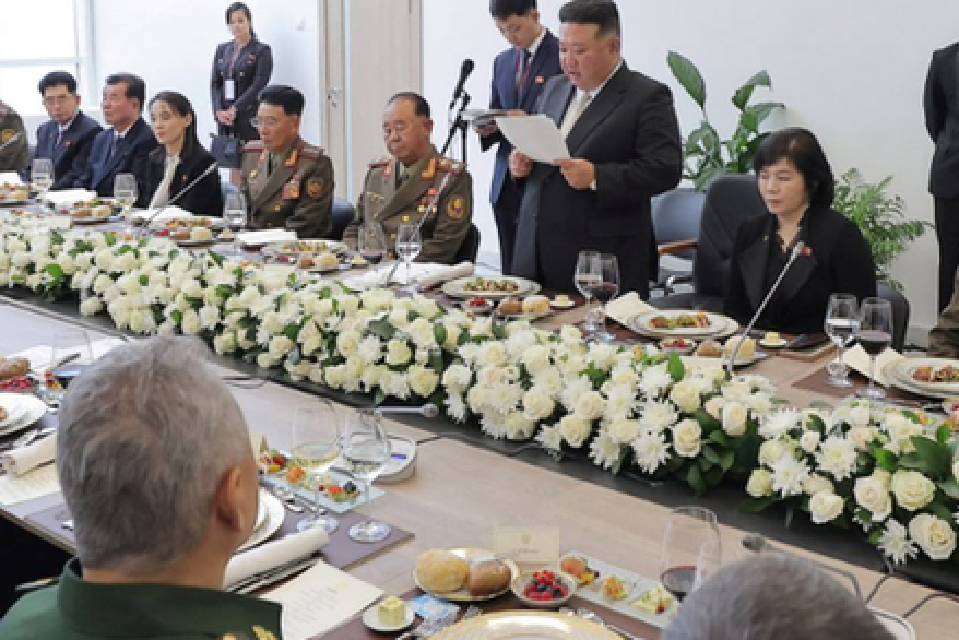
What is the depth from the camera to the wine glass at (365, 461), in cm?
209.0
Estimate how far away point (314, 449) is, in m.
2.105
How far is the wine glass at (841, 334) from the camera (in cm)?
255.5
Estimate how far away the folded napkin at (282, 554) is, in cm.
186.8
